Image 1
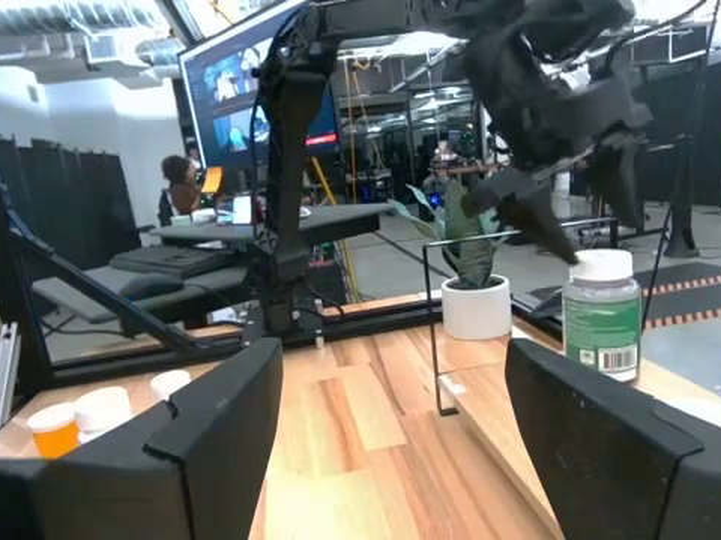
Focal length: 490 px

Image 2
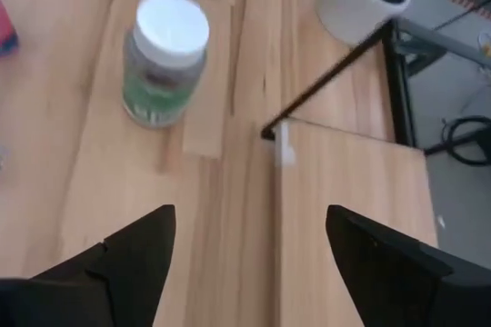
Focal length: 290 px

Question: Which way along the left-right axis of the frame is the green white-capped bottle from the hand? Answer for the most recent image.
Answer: left

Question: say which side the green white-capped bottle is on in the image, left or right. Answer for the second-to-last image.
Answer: right

